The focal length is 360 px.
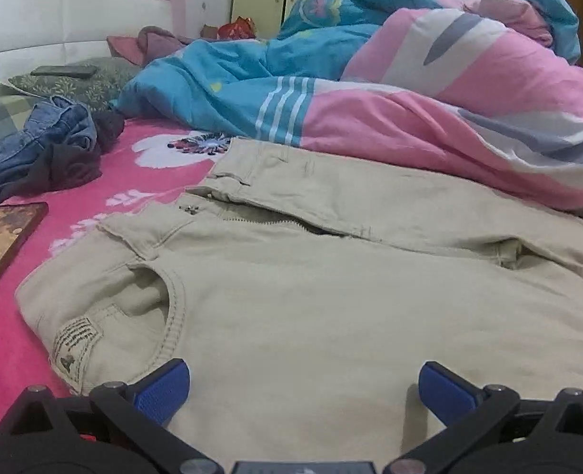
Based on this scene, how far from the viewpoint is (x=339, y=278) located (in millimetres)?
221

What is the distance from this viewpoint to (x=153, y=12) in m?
1.150

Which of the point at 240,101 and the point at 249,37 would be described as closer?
the point at 240,101

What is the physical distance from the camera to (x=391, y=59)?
577mm

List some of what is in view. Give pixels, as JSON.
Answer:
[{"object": "white headboard", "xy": [15, 33]}]

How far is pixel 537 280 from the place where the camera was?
0.249 metres

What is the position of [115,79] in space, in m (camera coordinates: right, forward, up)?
(-0.434, 0.748, 0.406)

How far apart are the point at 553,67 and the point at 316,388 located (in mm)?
615

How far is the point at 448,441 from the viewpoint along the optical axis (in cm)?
6.3

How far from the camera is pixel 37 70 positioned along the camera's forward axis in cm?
63.4

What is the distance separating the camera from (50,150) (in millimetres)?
336

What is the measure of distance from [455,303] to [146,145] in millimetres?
491

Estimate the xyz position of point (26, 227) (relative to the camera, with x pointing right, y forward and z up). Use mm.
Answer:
(-238, 255, 18)

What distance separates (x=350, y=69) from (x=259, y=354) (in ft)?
2.239

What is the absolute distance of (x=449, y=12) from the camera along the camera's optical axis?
0.478m

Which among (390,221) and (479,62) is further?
(479,62)

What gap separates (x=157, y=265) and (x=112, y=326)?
1.80 inches
